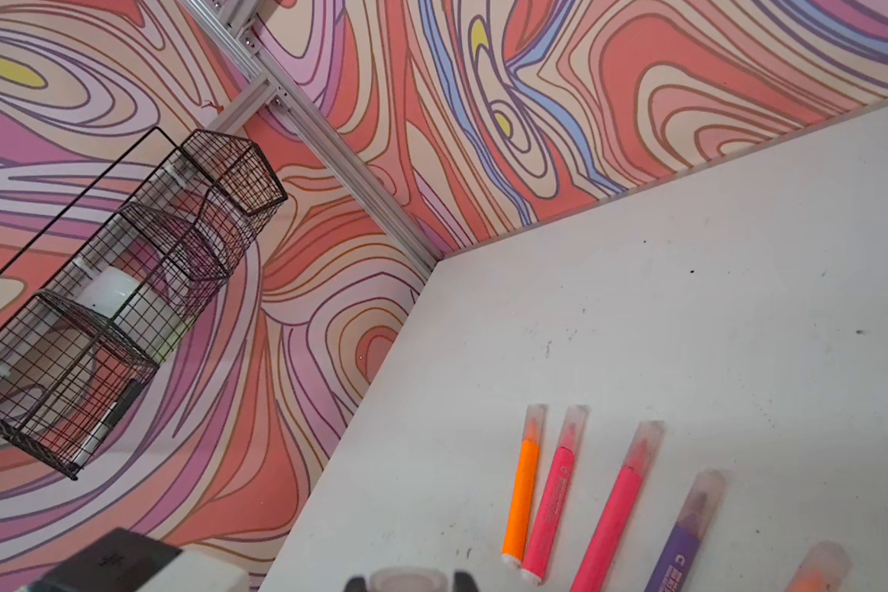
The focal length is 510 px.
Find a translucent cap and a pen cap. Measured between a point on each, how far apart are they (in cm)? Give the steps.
Translucent cap: pixel (704, 497), depth: about 32.3 cm
Pen cap: pixel (811, 590), depth: about 25.9 cm
Offset in the image plane: about 2.8 cm
Depth offset = 32.3 - 25.9 = 6.4 cm
Distance = sqrt(offset in the image plane^2 + depth offset^2) = sqrt(2.8^2 + 6.4^2) = 7.0 cm
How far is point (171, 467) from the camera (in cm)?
64.4
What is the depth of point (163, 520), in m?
0.631
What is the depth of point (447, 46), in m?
0.627
